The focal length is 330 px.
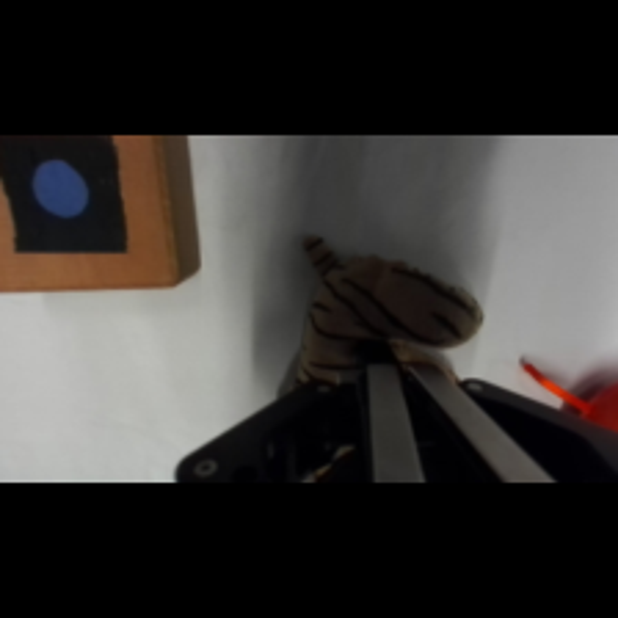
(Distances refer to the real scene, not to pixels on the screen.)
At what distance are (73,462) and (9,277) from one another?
13.6 centimetres

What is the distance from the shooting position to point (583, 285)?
0.20m

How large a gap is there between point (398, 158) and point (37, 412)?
269 mm

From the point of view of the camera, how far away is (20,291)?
15.7 centimetres

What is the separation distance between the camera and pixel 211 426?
218 millimetres

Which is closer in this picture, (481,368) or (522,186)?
(522,186)

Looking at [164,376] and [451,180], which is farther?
[164,376]

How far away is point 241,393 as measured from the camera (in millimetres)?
213

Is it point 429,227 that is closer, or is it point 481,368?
point 429,227

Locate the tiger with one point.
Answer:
(387, 321)

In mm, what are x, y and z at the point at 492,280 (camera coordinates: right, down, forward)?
(108, -20, 198)

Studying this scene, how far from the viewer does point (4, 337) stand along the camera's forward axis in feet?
0.66

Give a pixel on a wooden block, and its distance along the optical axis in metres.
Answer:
(92, 211), 0.149 metres

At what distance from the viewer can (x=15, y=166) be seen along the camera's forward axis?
0.14 m

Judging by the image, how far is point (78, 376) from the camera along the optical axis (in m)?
0.21

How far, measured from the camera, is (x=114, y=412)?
21.4cm

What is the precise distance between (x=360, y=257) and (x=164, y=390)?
0.15 metres

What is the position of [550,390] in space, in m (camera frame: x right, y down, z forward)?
(0.145, 0.047, 0.201)

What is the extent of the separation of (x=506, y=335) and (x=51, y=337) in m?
0.28
